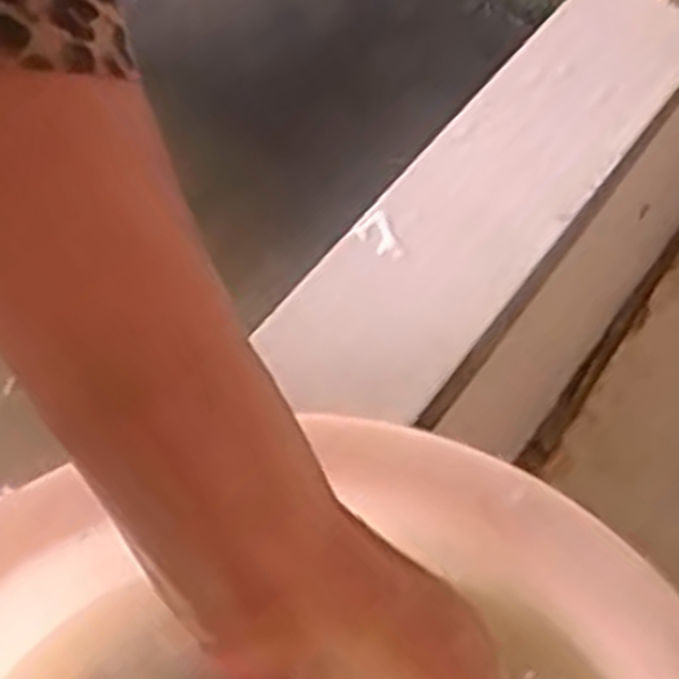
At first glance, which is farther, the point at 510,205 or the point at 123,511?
the point at 510,205

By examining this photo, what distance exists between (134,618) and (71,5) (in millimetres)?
280

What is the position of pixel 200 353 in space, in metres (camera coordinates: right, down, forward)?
(-0.037, 0.003, 0.304)

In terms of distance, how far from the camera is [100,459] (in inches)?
12.50

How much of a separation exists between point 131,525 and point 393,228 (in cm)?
35.9

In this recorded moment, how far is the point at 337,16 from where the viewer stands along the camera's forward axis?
1254mm

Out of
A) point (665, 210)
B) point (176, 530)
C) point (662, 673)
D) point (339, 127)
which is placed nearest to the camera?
point (176, 530)

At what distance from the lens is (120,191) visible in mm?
288

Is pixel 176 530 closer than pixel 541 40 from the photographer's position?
Yes

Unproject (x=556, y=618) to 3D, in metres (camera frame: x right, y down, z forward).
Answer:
(0.086, 0.109, 0.444)

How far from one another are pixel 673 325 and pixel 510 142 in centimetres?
26.0

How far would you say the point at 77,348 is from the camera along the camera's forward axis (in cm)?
30.1

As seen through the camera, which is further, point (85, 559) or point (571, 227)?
point (571, 227)

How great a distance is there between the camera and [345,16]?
125.0 cm

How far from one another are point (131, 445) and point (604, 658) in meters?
0.222

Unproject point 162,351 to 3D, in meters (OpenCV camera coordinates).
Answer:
(-0.047, 0.003, 0.302)

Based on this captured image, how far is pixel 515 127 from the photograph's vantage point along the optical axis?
0.690 metres

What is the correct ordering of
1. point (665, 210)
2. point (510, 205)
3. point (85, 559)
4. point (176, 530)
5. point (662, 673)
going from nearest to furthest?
point (176, 530)
point (662, 673)
point (85, 559)
point (510, 205)
point (665, 210)

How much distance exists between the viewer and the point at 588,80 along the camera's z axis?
70.4 cm

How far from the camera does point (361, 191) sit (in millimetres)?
1178

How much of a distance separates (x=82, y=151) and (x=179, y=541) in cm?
11.0

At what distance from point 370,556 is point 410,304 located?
0.332 m

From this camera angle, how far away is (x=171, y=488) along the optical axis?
313mm
